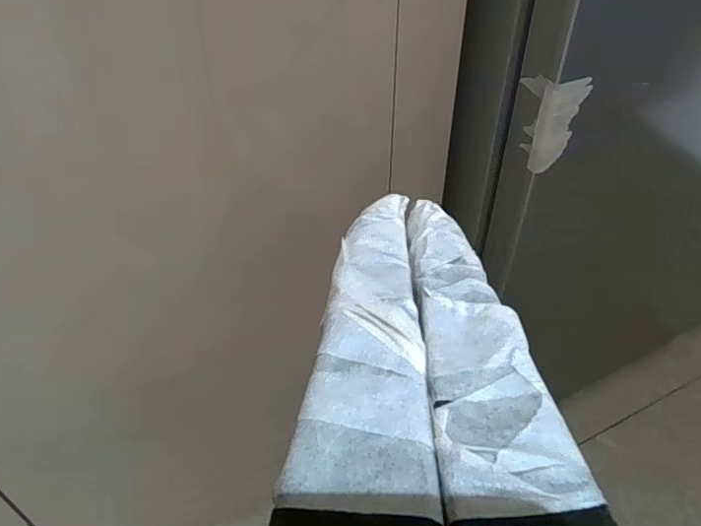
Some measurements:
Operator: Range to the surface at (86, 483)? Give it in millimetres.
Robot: ~754 mm.
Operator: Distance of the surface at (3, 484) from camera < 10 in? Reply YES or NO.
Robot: NO.
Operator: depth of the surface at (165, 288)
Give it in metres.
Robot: ~0.598 m.
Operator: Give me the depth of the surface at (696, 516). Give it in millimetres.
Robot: ~1026 mm.
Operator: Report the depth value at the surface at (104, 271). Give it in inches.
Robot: ~21.5 in.
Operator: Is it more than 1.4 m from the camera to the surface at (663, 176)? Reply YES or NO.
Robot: NO.
